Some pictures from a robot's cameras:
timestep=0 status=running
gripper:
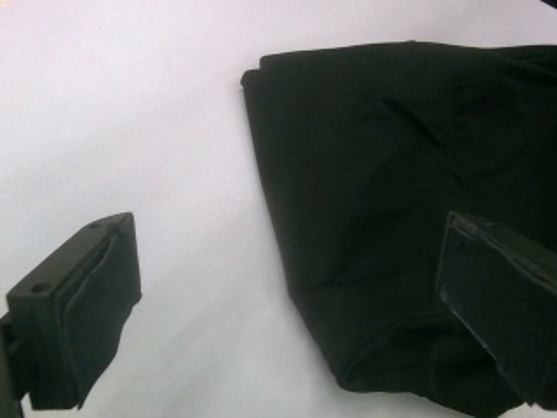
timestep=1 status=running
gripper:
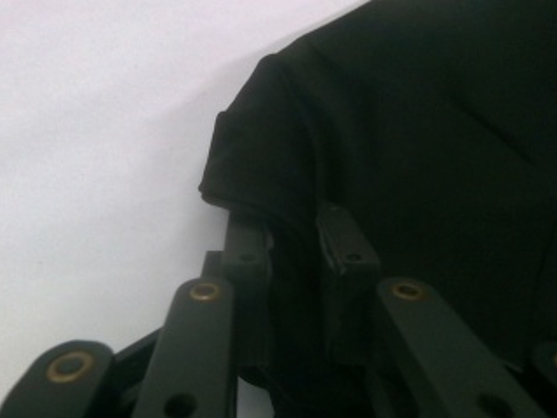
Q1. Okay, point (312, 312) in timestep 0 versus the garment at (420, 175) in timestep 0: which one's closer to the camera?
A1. point (312, 312) in timestep 0

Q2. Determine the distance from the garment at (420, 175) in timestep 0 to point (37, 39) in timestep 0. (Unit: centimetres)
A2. 25.3 cm

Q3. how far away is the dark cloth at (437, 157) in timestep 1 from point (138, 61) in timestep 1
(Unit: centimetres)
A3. 9.4 cm

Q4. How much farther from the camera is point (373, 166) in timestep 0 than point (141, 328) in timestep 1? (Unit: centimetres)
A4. 12.0 cm

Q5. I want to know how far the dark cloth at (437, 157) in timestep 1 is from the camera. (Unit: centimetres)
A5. 10.7 cm

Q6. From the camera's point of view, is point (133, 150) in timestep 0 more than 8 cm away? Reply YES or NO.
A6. YES

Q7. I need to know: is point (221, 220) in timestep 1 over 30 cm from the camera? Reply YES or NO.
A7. NO

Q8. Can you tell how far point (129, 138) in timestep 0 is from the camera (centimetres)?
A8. 20.5 cm

